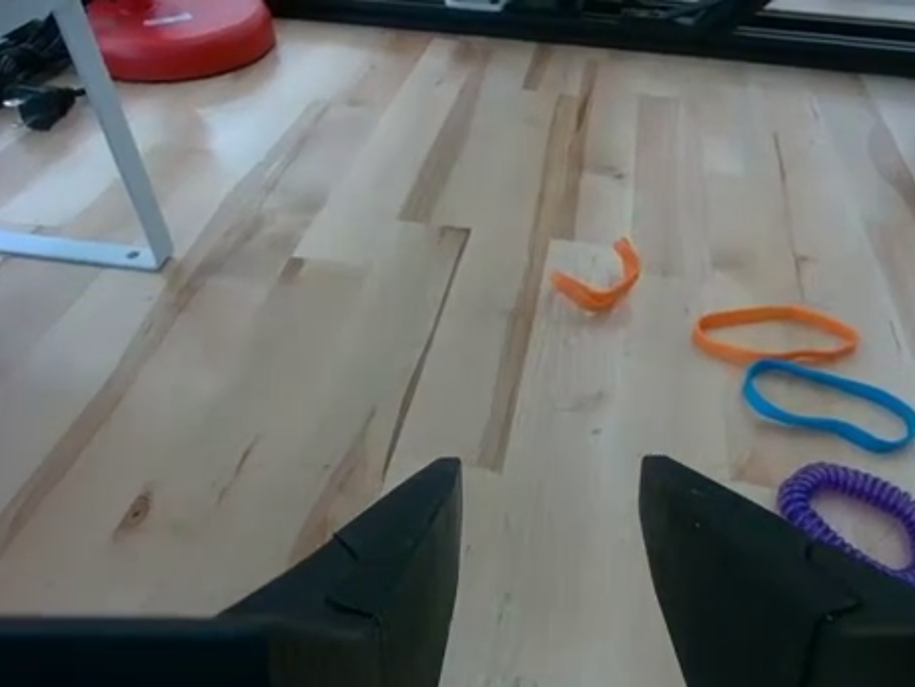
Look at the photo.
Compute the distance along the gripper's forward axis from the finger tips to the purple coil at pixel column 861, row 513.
The purple coil at pixel column 861, row 513 is 0.112 m ahead.
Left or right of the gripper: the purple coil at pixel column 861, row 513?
Right, I think.
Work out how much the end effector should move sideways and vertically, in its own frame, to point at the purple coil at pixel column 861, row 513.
It's 0.127 m to the right and 0.079 m down.
